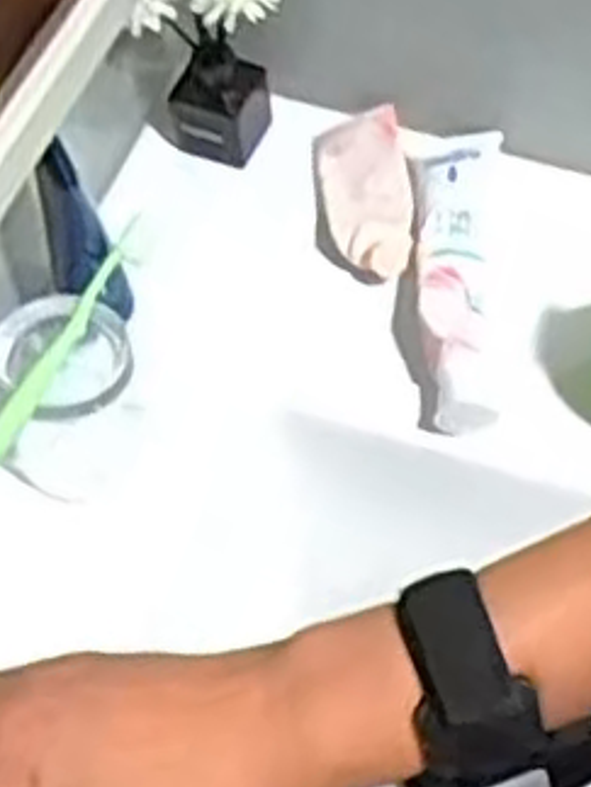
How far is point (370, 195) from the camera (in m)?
0.817
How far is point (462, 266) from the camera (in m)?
0.777
